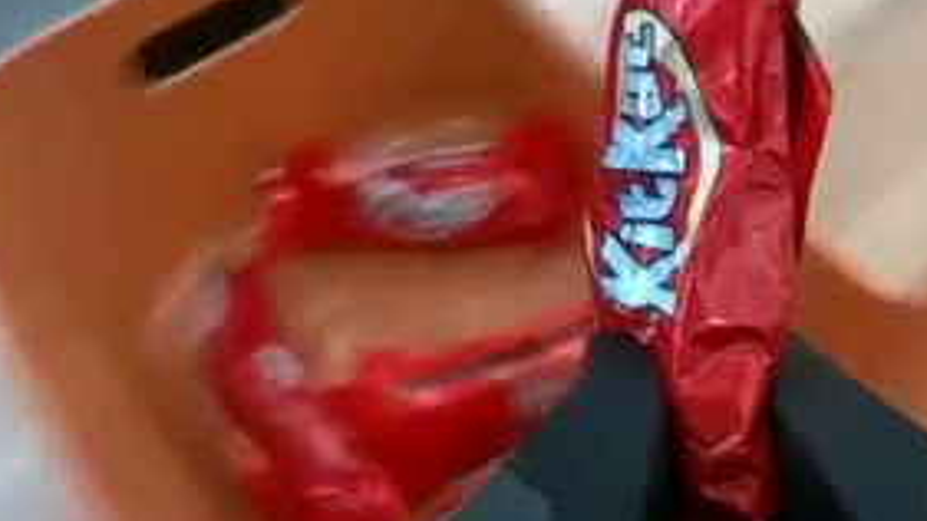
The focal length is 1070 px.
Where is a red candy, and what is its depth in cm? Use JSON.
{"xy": [714, 113], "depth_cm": 9.8}
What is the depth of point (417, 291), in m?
0.278
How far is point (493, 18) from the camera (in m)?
0.284
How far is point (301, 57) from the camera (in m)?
0.282
